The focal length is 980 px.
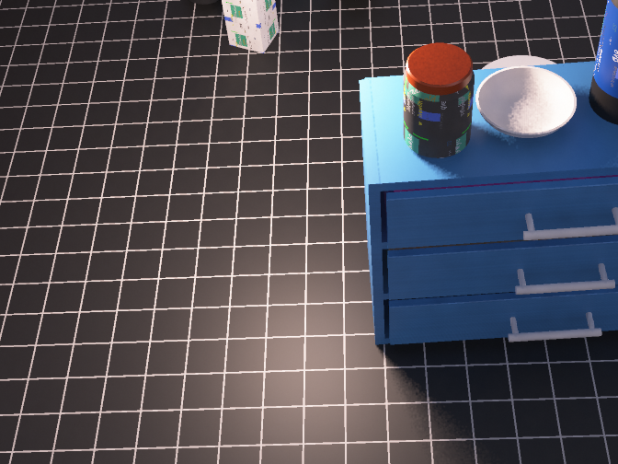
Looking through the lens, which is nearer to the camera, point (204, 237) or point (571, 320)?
point (571, 320)

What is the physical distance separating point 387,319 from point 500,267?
8.76 inches

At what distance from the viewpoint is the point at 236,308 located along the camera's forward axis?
56.70 inches

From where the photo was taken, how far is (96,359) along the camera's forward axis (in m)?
1.40

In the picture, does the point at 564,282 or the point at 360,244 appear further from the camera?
the point at 360,244

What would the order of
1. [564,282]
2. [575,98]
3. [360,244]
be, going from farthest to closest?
[360,244] > [564,282] > [575,98]

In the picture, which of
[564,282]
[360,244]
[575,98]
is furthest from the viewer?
[360,244]

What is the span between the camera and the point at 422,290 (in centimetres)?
126.4

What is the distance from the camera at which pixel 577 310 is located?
130.9 cm

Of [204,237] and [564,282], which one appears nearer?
[564,282]

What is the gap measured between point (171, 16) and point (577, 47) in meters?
0.76

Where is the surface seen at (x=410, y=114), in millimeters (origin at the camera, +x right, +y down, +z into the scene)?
(114, -132, 1099)

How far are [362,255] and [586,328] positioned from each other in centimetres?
34.5

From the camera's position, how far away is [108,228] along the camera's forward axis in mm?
1556

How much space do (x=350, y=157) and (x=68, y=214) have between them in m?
0.47

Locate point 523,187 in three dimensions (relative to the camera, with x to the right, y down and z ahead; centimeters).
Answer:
(24.6, -5.1, 111.9)

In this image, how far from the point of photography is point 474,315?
4.302 ft

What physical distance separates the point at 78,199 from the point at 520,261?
2.462 feet

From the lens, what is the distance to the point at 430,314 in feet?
4.29

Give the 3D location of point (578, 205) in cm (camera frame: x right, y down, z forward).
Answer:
(31.5, -3.1, 114.0)

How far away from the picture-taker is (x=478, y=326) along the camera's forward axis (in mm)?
1332

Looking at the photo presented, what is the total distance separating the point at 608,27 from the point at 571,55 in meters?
0.67

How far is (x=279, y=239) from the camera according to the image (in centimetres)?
151.6
